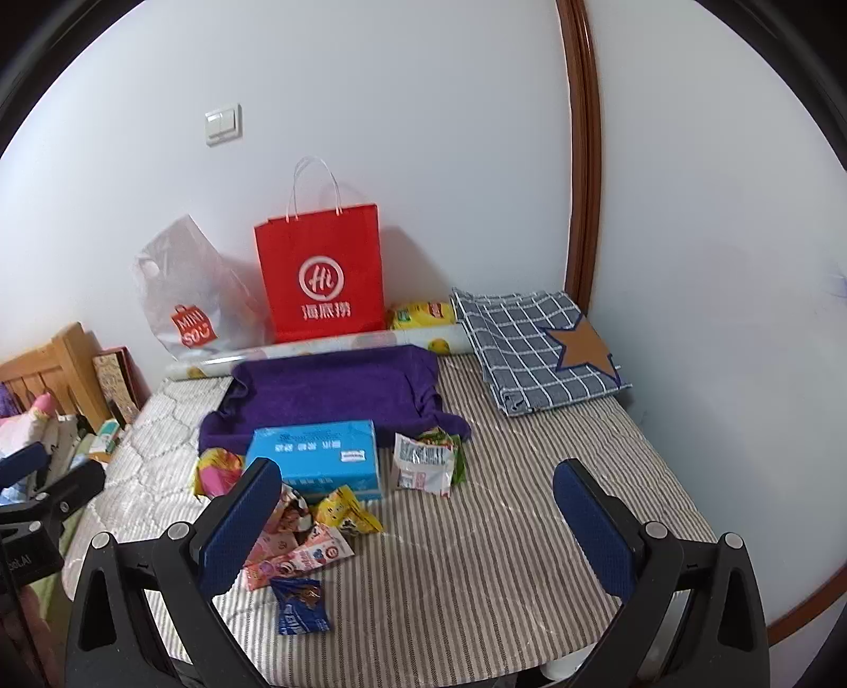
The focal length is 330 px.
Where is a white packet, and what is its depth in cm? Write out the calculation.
Location: (422, 467)
Edges: (393, 459), (453, 471)
Size in pixels = sqrt((453 - 393)**2 + (471 - 459)**2) = 61 px
Physical size ~ 7.1 cm
Distance from the camera = focal length * physical size / size in pixels = 330 * 7.1 / 61 = 38.4 cm
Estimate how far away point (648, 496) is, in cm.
32.1
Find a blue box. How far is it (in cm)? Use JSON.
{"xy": [324, 457], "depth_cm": 33.8}
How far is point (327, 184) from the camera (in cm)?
58.2
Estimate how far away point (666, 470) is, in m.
0.354
